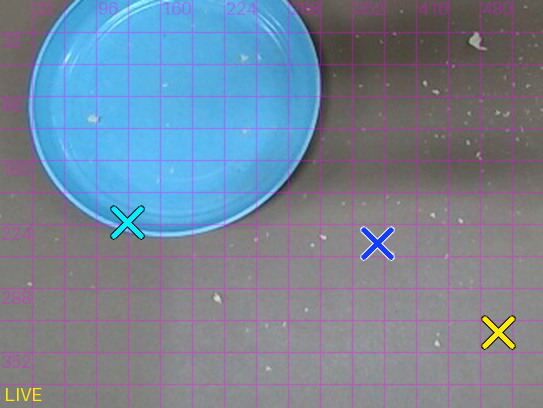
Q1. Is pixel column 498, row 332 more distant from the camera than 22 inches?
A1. no

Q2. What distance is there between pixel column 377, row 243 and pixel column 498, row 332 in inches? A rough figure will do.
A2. Around 4 inches, point to point.

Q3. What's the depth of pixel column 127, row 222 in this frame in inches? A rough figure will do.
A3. Pixel column 127, row 222 sits about 18 inches away.

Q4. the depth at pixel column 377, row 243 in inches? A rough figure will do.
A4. Estimated at 17 inches.

